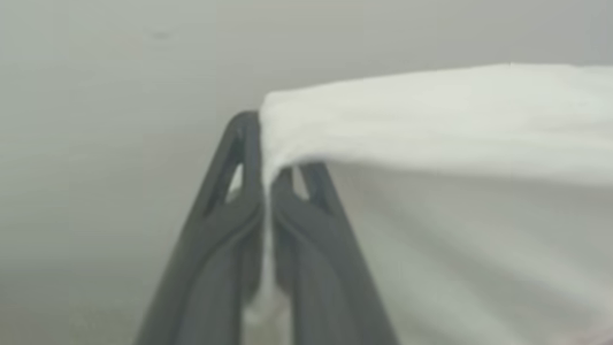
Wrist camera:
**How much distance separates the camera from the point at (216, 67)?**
The depth is 459 millimetres.

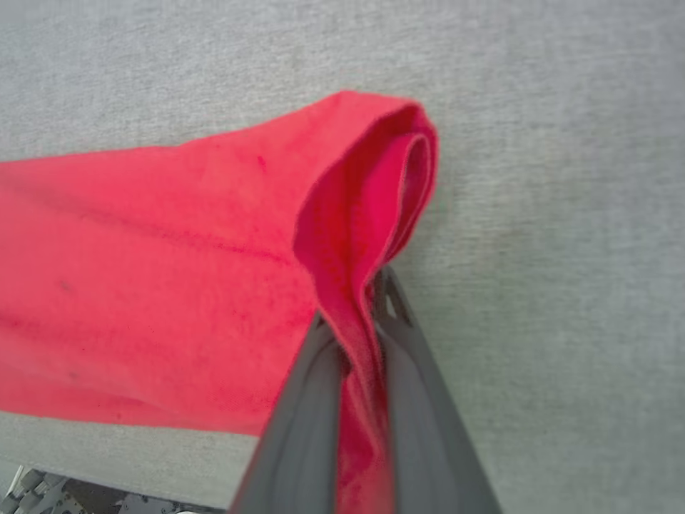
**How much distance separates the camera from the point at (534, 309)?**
The depth is 120 millimetres.

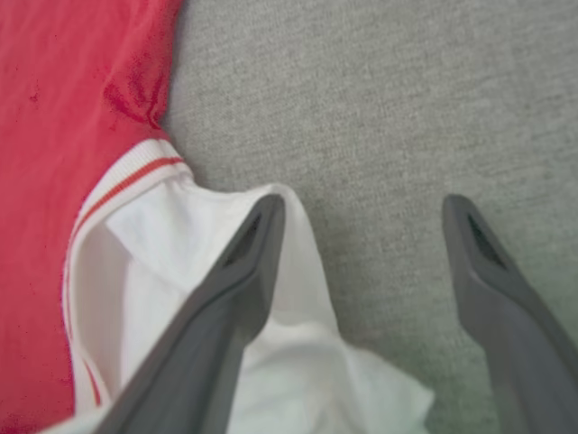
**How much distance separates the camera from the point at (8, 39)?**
The depth is 233 millimetres.

